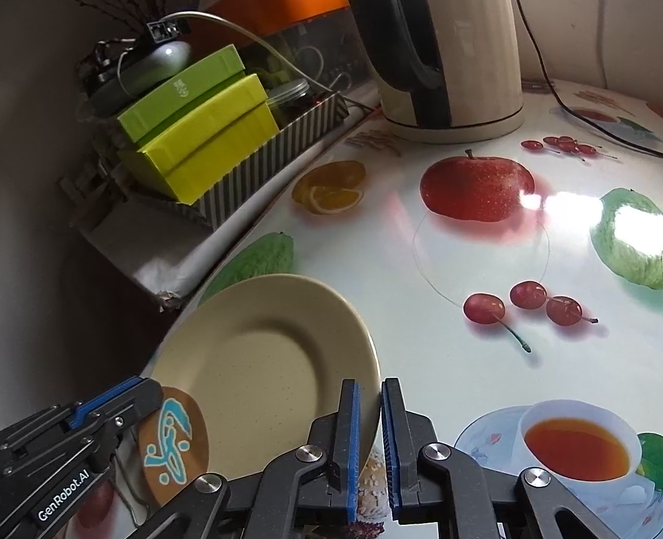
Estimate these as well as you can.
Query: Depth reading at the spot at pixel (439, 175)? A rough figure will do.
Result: 23 centimeters.
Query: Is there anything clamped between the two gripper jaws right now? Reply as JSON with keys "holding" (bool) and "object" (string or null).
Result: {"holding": false, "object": null}
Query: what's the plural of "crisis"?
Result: crises
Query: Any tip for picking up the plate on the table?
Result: Grip it by the rim and keep it level as you lift, since it could chip or break if dropped.
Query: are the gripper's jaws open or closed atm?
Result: closed, or very nearly
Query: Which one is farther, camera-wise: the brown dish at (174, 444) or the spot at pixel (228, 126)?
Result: The spot at pixel (228, 126).
